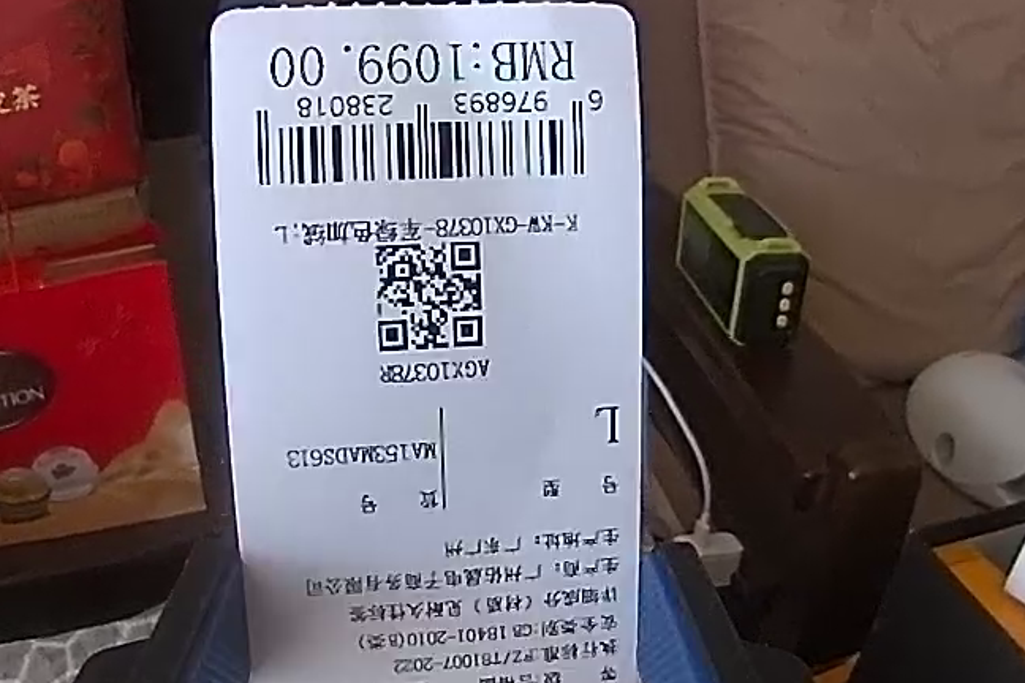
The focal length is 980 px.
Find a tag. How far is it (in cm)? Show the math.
Position in the image: (427, 181)
Edge pixels: (231, 436), (642, 428)
Size in pixels = sqrt((642 - 231)**2 + (436 - 428)**2) = 411 px
Physical size ~ 4.8 cm
Distance from the camera = focal length * physical size / size in pixels = 980 * 4.8 / 411 = 11.4 cm
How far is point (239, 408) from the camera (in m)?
0.110
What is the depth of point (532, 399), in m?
0.113
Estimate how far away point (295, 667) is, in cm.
11.3
